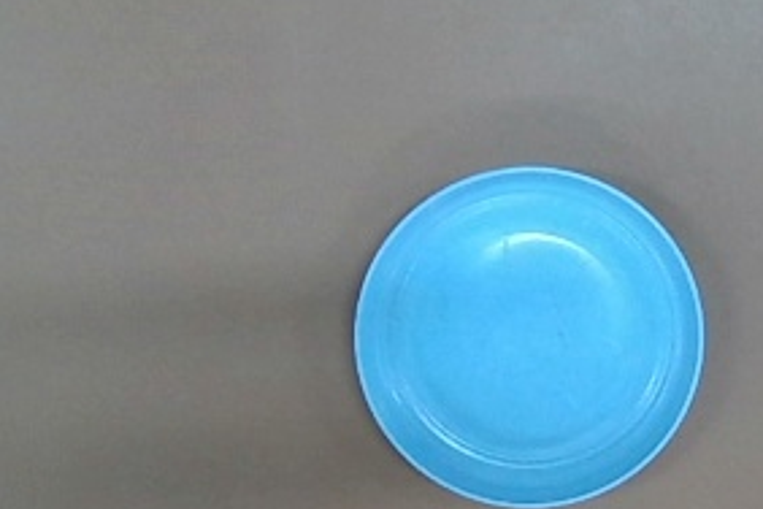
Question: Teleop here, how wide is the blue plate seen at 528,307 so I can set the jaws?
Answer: Best guess: 19.7 centimetres.

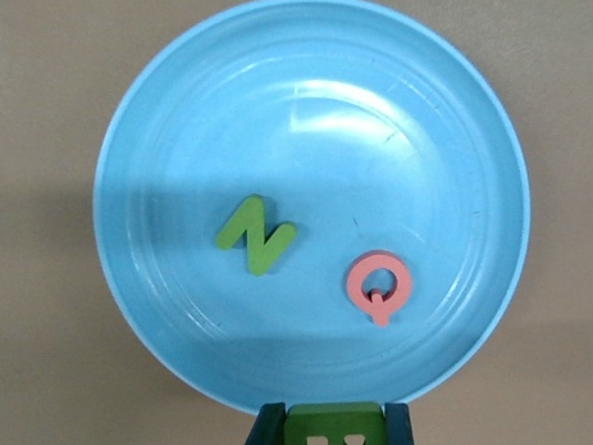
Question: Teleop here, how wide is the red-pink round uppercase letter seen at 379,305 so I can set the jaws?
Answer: Best guess: 3.3 centimetres.

